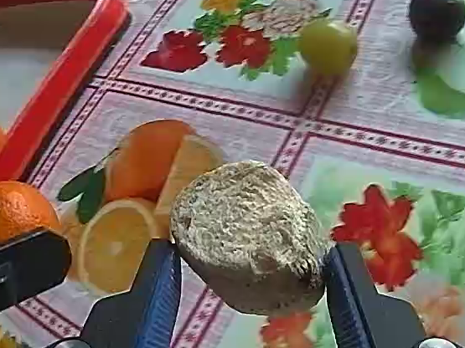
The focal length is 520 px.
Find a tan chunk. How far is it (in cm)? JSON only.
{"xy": [250, 237], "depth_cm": 11.1}
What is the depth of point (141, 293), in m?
0.10
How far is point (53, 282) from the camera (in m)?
0.14
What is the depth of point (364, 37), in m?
0.24
